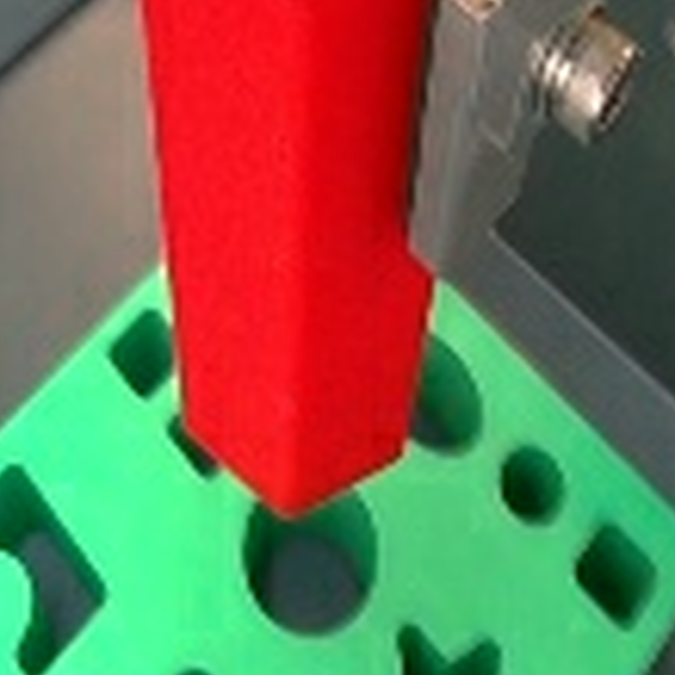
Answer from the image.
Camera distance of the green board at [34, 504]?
15.8 in
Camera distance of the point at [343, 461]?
7.0 in
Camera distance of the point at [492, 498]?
15.4 in
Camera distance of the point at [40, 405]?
15.6 in
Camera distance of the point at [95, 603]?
16.1 in
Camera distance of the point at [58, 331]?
18.4 in
